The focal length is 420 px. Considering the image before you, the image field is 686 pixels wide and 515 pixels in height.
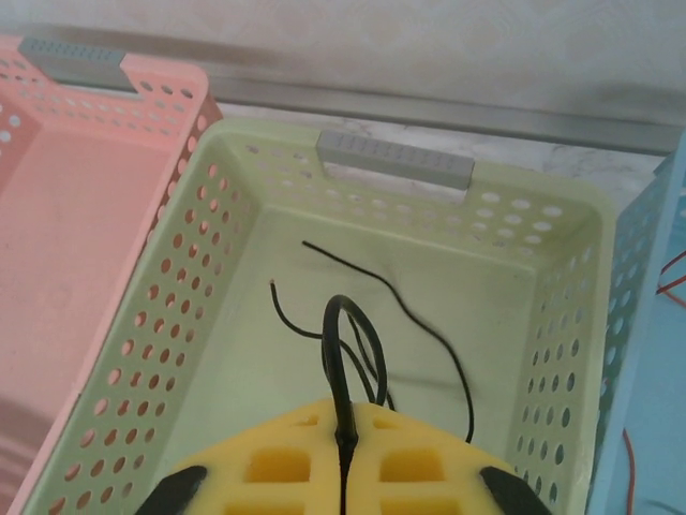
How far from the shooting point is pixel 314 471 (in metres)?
0.063

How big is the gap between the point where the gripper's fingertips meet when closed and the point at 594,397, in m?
0.120

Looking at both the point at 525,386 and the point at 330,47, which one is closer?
the point at 525,386

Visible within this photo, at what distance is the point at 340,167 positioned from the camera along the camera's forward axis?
0.234m

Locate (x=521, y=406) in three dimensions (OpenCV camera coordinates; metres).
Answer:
(0.096, 0.078, 0.226)

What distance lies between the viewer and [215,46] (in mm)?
333

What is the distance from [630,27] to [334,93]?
200 mm

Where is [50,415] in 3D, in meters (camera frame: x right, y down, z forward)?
(-0.189, 0.100, 0.271)

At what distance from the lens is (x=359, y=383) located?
9.92 inches

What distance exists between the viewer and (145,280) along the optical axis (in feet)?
0.690

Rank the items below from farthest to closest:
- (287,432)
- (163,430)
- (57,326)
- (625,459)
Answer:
(57,326), (163,430), (625,459), (287,432)

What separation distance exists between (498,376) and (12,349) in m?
0.322

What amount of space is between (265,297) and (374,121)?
0.514 ft

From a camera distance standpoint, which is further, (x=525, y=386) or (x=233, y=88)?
(x=233, y=88)

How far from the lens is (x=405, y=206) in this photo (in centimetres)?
24.5

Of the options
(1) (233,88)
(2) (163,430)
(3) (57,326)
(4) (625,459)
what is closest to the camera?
(4) (625,459)

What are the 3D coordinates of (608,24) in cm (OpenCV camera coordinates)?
(15.1, -13.4, 23.8)

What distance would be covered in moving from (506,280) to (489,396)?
70 mm

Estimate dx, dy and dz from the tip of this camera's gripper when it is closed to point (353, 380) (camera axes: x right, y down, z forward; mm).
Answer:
(6, 36, 160)

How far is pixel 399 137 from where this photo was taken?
0.314 m

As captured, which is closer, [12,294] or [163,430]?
[163,430]

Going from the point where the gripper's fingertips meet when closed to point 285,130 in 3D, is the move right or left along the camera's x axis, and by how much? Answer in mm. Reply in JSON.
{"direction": "left", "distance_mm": 31}

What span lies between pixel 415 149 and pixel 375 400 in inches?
5.55

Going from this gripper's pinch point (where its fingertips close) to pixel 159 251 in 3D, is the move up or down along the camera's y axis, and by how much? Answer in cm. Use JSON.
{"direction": "up", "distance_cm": 4.0}

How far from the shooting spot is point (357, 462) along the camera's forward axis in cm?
6.5

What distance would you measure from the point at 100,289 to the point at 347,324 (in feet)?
0.580

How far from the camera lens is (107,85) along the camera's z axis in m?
0.277
